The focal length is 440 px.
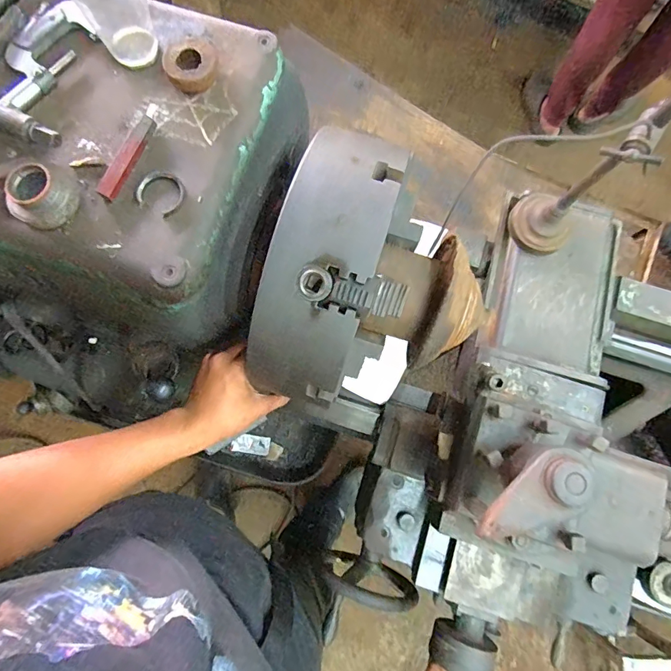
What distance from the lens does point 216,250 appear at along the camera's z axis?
408 millimetres

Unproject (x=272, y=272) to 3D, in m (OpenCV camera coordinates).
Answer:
(-0.053, -0.053, 0.366)

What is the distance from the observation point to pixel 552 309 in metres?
0.63

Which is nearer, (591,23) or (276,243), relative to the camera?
(276,243)

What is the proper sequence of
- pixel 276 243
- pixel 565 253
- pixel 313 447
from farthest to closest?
pixel 313 447 > pixel 565 253 > pixel 276 243

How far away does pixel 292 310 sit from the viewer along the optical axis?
37.1cm

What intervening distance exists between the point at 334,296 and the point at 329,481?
3.413 feet

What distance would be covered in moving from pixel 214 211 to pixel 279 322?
0.12 metres

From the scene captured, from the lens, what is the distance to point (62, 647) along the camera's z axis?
0.718 ft

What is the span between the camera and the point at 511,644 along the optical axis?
4.231 feet

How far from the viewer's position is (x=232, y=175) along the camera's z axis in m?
0.41

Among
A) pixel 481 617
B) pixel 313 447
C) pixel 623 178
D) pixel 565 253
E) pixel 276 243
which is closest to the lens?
pixel 276 243

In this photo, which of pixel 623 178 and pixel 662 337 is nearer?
pixel 662 337

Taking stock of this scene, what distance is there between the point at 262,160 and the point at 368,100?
94.6cm

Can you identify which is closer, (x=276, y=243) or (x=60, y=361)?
(x=276, y=243)

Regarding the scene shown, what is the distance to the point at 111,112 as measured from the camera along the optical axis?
40.4 centimetres

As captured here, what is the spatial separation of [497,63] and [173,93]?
1643 millimetres

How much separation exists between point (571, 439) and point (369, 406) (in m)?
0.28

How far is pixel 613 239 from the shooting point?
66.5 centimetres

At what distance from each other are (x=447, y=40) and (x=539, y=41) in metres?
0.33

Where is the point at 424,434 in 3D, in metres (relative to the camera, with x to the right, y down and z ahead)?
(0.124, 0.138, 0.619)

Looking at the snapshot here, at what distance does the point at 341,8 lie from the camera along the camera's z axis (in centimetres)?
164.1

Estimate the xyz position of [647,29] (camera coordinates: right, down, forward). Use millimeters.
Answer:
(851, -838, 1203)
